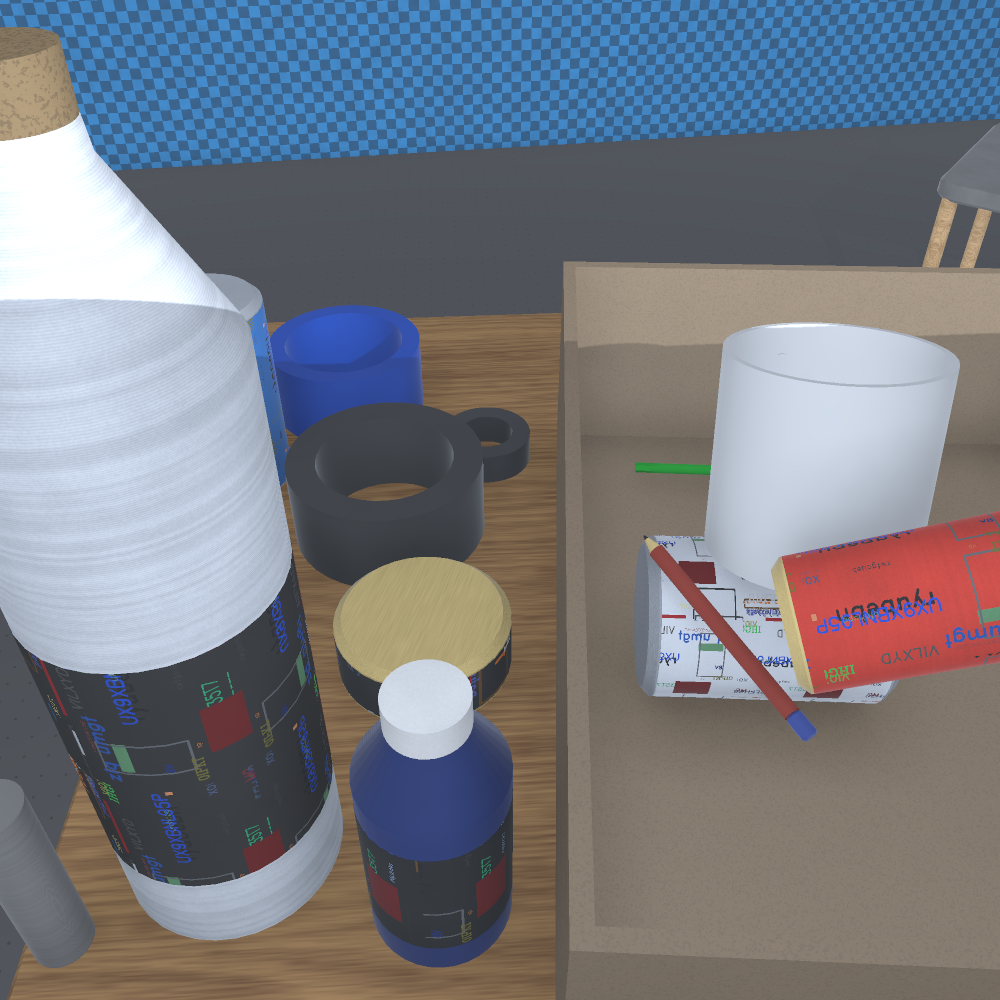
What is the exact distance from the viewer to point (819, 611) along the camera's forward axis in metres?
0.34

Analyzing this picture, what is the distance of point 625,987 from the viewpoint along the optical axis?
0.26 metres

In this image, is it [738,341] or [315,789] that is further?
[738,341]

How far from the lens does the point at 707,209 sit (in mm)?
2749

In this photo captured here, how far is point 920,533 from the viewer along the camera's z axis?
13.84 inches

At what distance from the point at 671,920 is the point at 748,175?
2.90 metres

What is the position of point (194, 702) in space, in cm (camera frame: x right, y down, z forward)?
(-9.1, 6.1, 29.1)

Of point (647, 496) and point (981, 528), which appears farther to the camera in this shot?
point (647, 496)

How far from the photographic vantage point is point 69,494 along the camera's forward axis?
0.23 m

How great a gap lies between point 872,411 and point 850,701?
14.6 centimetres

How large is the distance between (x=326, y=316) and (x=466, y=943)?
42.9cm

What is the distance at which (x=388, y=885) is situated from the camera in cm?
33.7

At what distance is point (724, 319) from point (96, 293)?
0.42 metres

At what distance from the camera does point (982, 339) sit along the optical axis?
57.0 centimetres

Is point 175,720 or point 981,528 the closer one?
point 175,720

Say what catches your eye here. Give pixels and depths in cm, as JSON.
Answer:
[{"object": "mug", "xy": [823, 440], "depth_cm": 36.7}]

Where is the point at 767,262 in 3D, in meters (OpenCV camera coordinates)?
(0.684, -0.608, 2.486)

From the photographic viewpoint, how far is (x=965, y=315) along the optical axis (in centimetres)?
56.1
